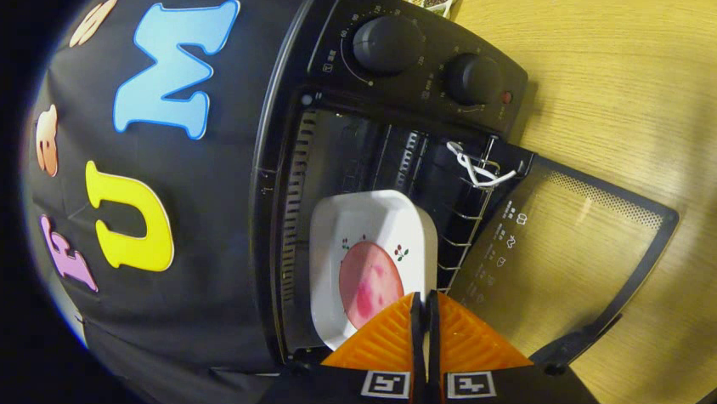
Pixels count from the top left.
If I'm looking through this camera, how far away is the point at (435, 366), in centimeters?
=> approx. 7.6 cm
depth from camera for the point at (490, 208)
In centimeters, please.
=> approx. 18.7 cm
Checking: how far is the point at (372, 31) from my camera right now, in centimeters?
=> approx. 10.5 cm
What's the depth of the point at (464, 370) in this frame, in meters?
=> approx. 0.072 m
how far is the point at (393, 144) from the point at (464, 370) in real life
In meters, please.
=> approx. 0.287 m
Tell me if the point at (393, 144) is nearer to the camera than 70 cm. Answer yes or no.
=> yes
